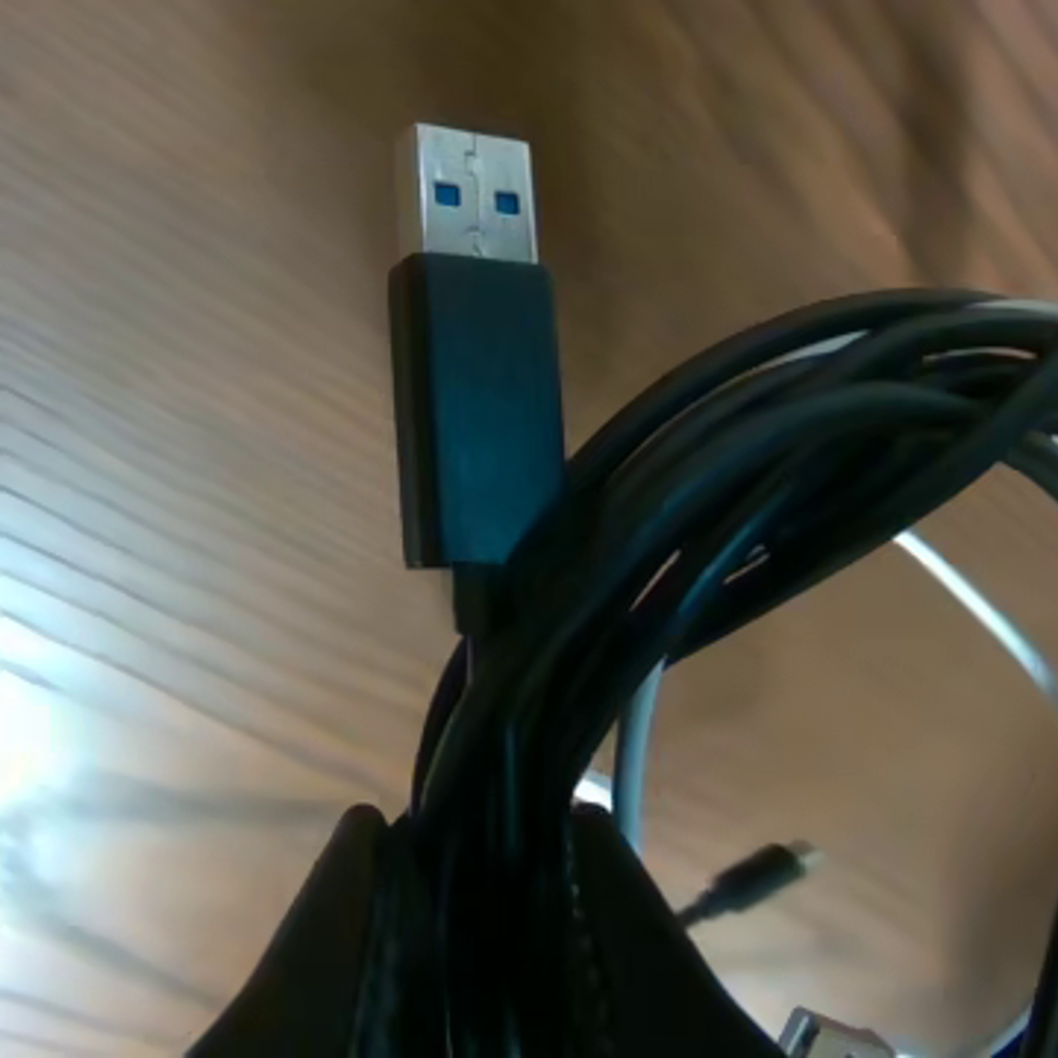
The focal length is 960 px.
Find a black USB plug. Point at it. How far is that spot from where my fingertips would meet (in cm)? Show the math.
Where the fingertips would meet: at (470, 868), depth ≈ 9.5 cm
Black USB plug: at (468, 283), depth ≈ 9.8 cm
Ahead = object depth - fingertip depth = 9.8 - 9.5 = 0.3 cm
Right of the fingertips ≈ 0.0 cm
Down from the fingertips ≈ -5.9 cm
Straight-line distance = sqrt(ahead^2 + right^2 + down^2) = sqrt(0.3^2 + 0.0^2 + (-5.9)^2) = 5.9 cm
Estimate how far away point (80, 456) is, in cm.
19.4
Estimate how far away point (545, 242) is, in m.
0.209
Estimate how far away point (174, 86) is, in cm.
17.5
